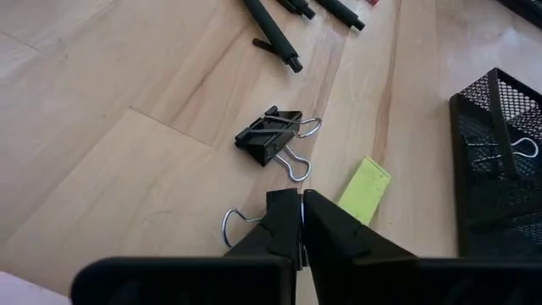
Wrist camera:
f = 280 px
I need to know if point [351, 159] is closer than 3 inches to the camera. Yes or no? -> no
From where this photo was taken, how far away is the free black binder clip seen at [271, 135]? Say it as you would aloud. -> five inches
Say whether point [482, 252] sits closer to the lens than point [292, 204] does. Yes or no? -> no
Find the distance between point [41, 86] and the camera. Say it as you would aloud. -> five inches
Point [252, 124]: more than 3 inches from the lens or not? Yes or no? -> yes
